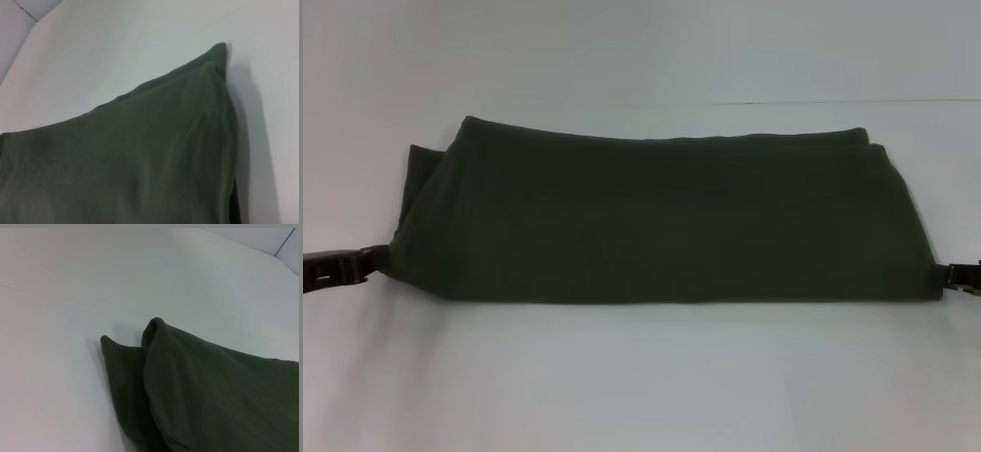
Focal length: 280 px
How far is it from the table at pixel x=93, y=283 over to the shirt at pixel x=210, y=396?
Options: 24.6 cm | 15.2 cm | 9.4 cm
24.6 cm
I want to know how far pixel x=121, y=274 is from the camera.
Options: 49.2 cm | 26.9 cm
49.2 cm
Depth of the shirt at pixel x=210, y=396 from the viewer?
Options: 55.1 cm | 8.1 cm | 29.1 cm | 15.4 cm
29.1 cm
